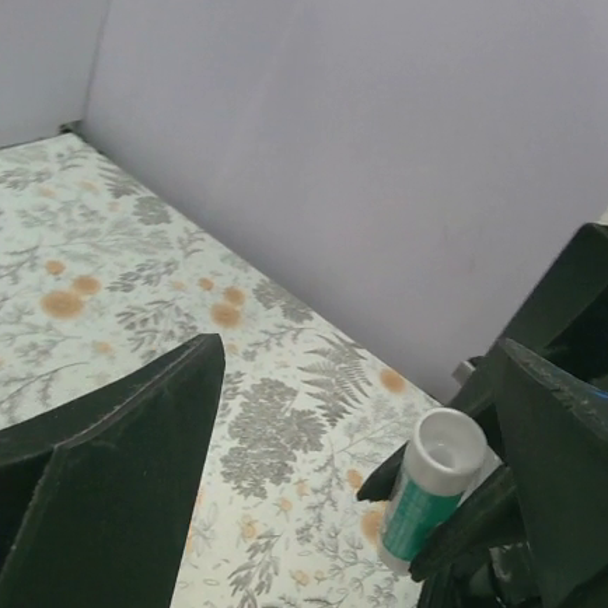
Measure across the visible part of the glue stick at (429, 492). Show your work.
Actual size: about 1.8 cm
Opposite edges: (398, 477), (457, 506)
Size in the image = sqrt((457 - 398)^2 + (506 - 477)^2) = 66 px
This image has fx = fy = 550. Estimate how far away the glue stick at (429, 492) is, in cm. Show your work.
Distance = focal length * actual size / size in the image = 550 * 1.8 / 66 = 15.0 cm
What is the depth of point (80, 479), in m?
0.074
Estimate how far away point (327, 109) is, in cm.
68.4
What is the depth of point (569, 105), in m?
0.586
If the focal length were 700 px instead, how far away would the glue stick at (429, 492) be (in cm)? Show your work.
Distance = focal length * actual size / size in the image = 700 * 1.8 / 66 = 19.1 cm
